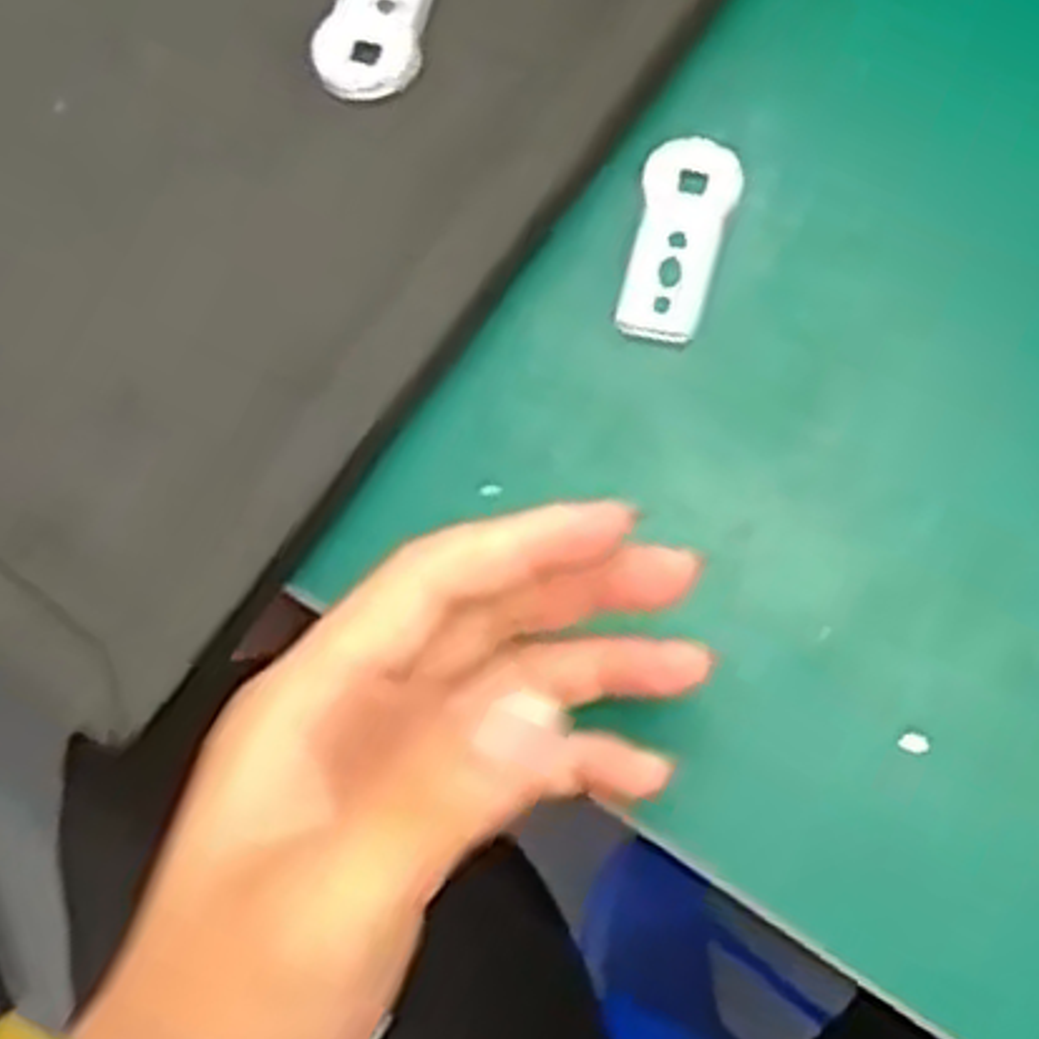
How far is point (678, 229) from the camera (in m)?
0.434
